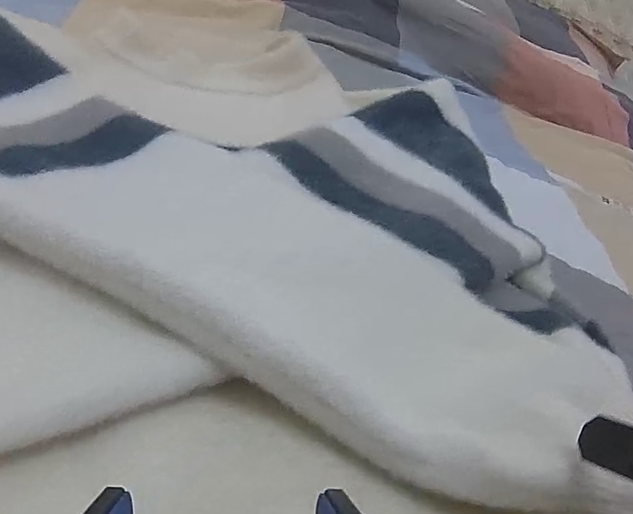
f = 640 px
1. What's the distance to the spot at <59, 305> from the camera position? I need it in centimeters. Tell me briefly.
Roughly 24.0 centimetres.
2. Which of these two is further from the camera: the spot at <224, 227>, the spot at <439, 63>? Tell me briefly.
The spot at <439, 63> is further.
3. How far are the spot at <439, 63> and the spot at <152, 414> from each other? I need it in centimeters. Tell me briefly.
Straight line: 74.7 centimetres.
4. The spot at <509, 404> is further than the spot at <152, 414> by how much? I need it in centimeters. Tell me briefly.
4.7 centimetres farther.
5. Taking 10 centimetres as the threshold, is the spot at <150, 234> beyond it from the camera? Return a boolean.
True
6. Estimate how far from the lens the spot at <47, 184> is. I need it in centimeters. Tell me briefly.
Somewhere near 27.7 centimetres.
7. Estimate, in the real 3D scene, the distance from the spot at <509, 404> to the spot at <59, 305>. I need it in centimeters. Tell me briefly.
19.7 centimetres or so.
